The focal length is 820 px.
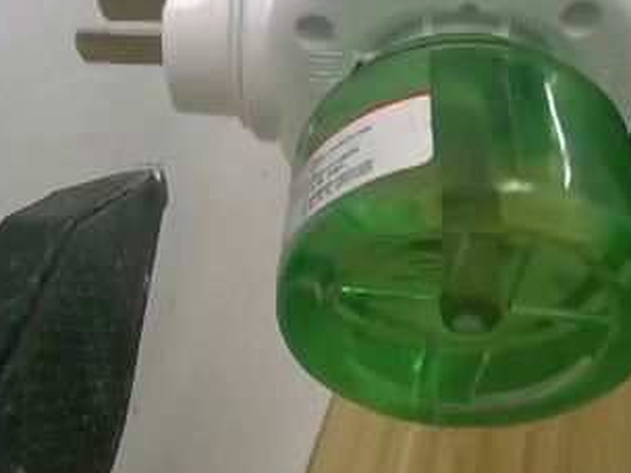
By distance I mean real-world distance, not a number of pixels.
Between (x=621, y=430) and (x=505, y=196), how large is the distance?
0.435 metres

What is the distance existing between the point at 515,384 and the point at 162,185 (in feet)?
0.159

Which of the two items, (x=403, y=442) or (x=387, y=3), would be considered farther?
(x=403, y=442)

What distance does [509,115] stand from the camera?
0.274 feet

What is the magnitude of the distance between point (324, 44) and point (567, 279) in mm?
39

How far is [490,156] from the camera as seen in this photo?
80 mm

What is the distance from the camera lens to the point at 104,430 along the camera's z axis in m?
0.083

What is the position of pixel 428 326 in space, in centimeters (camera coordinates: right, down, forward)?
(1.3, 1.0, 9.2)

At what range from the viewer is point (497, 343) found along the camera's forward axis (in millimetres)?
93

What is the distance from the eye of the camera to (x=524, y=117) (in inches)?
3.29

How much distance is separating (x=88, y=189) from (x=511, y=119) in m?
0.047

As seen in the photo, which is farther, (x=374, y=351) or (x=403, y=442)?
(x=403, y=442)

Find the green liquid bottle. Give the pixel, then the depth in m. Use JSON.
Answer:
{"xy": [463, 237], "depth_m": 0.081}

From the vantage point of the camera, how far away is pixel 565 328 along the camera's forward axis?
90 millimetres

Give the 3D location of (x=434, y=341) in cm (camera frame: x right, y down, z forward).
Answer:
(1.3, 1.2, 9.4)

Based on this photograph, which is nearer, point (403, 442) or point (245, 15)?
point (245, 15)

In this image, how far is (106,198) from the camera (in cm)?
8.8

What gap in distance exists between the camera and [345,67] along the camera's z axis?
99mm
